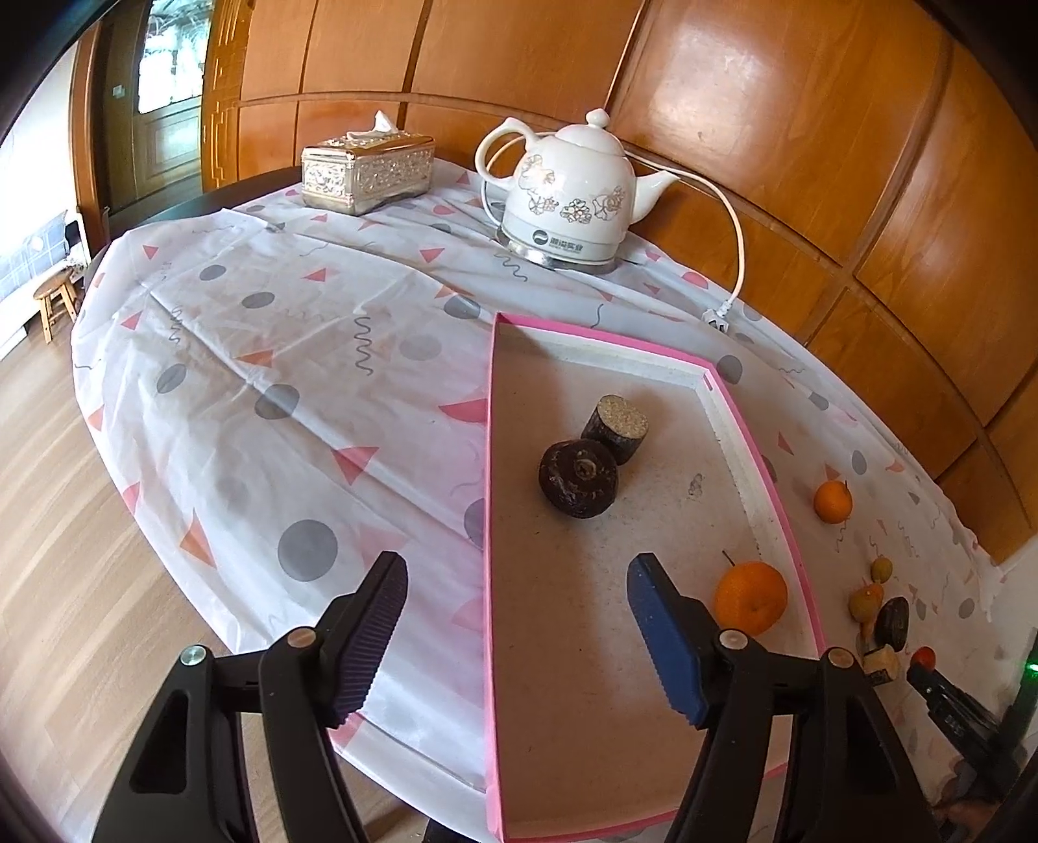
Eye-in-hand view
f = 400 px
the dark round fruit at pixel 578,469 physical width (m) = 0.041
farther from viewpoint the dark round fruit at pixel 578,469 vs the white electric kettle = white electric kettle
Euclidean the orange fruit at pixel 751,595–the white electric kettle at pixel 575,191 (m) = 0.391
